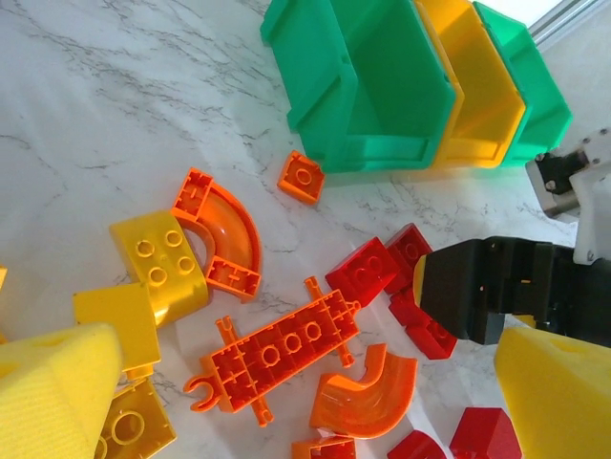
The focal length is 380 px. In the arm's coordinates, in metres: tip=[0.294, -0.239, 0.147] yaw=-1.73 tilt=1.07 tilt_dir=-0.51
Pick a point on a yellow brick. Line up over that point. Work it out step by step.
Yellow brick: at (158, 255)
Going straight down, the gripper lands at: (175, 376)
Offset right in the image: about -0.023 m
Offset up in the image: about 0.057 m
Image right, in the arm's axes = (cos(yaw), sin(yaw)) = (cos(-1.73), sin(-1.73)) = (-0.159, -0.987)
Image up, in the arm's axes = (-sin(yaw), cos(yaw)) = (0.987, -0.159)
Move = offset right * image right + offset up * image up = -0.023 * (-0.159, -0.987) + 0.057 * (0.987, -0.159) = (0.060, 0.014) m
Goal = tip + move = (0.294, -0.239) + (0.060, 0.014) = (0.354, -0.225) m
Distance to move = sqrt(0.060^2 + 0.014^2) = 0.062 m
Lined up already (within 0.02 m)? 0.062 >= 0.02, so no
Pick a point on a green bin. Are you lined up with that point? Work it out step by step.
Green bin: at (372, 96)
Going straight down, the gripper lands at: (175, 376)
Offset right in the image: about 0.149 m
Offset up in the image: about 0.268 m
Image right, in the arm's axes = (cos(yaw), sin(yaw)) = (cos(-1.73), sin(-1.73)) = (-0.159, -0.987)
Image up, in the arm's axes = (-sin(yaw), cos(yaw)) = (0.987, -0.159)
Move = offset right * image right + offset up * image up = 0.149 * (-0.159, -0.987) + 0.268 * (0.987, -0.159) = (0.241, -0.190) m
Goal = tip + move = (0.294, -0.239) + (0.241, -0.190) = (0.535, -0.429) m
Distance to move = sqrt(0.241^2 + (-0.190)^2) = 0.307 m
Lined up (within 0.02 m)? 0.307 >= 0.02, so no
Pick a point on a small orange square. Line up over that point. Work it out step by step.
Small orange square: at (302, 177)
Going straight down, the gripper lands at: (175, 376)
Offset right in the image: about 0.069 m
Offset up in the image: about 0.144 m
Image right, in the arm's axes = (cos(yaw), sin(yaw)) = (cos(-1.73), sin(-1.73)) = (-0.159, -0.987)
Image up, in the arm's axes = (-sin(yaw), cos(yaw)) = (0.987, -0.159)
Move = offset right * image right + offset up * image up = 0.069 * (-0.159, -0.987) + 0.144 * (0.987, -0.159) = (0.131, -0.091) m
Goal = tip + move = (0.294, -0.239) + (0.131, -0.091) = (0.425, -0.330) m
Distance to move = sqrt(0.131^2 + (-0.091)^2) = 0.160 m
Lined up already (within 0.02 m)? 0.160 >= 0.02, so no
